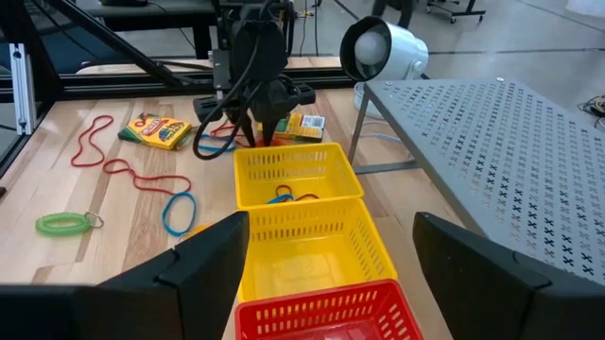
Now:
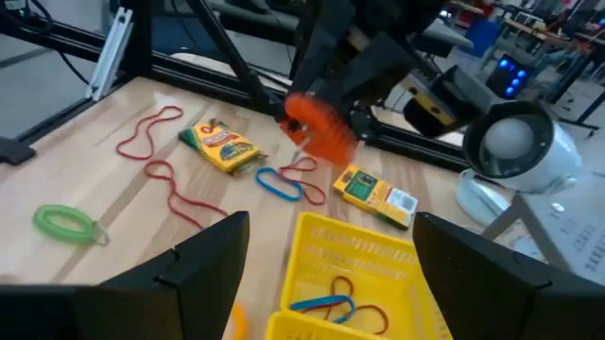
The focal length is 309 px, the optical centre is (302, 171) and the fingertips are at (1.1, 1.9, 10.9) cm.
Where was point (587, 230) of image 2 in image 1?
[406, 90]
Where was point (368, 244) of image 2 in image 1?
[292, 156]
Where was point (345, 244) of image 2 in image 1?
[275, 162]
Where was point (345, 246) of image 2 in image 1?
[275, 164]
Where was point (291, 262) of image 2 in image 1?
[236, 181]
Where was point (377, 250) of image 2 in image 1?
[300, 158]
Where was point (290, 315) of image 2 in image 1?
[247, 208]
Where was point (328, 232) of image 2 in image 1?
[259, 158]
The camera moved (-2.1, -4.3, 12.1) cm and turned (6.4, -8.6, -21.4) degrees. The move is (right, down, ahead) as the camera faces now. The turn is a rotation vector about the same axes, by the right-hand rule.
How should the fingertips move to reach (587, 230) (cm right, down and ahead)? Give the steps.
Same point in image 1: (406, 90)
Lens distortion: small
With the camera's turn undone = (406, 90) rotated by (-6.4, 8.6, 21.4) degrees = (475, 175)
Shift in x = 475 - 587 = -112 px
Pixels from centre = 475 - 302 = 173 px
Depth = (focal length * move right - pixels from centre * move ahead) / shift = (309 * (-2.1) - 173 * 12.1) / (-112) = (-648.9 - 2093.3) / (-112) = -2742.2 / (-112) = 24.5 cm
Right of the camera ≈ 22.8 cm
Down from the camera ≈ 4.8 cm
From the fingertips = (right, down, depth) - fingertips = (22.8, 4.8, 24.5) - (1.1, 1.9, 10.9) = (21.7, 2.9, 13.6) cm
If I closed now, would that point be between the fingertips? no
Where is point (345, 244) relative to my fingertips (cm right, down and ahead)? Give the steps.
Same point in image 1: (275, 162)
Lens distortion: small
With the camera's turn undone = (275, 162) rotated by (-6.4, 8.6, 21.4) degrees = (319, 195)
Shift in y = 195 - 244 = -49 px
Pixels from centre = 195 - 171 = 24 px
Depth = (focal length * move down - pixels from centre * move ahead) / shift = (309 * (-4.3) - 24 * 12.1) / (-49) = (-1328.7 - 290.4) / (-49) = -1619.1 / (-49) = 33.0 cm
Right of the camera = (x - centre x) * depth / focal length = (345 - 302) * 33.0 / 309 = 4.6 cm
Down from the camera = (y - centre y) * depth / focal length = (244 - 171) * 33.0 / 309 = 7.8 cm
From the fingertips = (right, down, depth) - fingertips = (4.6, 7.8, 33.0) - (1.1, 1.9, 10.9) = (3.5, 5.9, 22.1) cm
If I closed now, would that point be between the fingertips? no
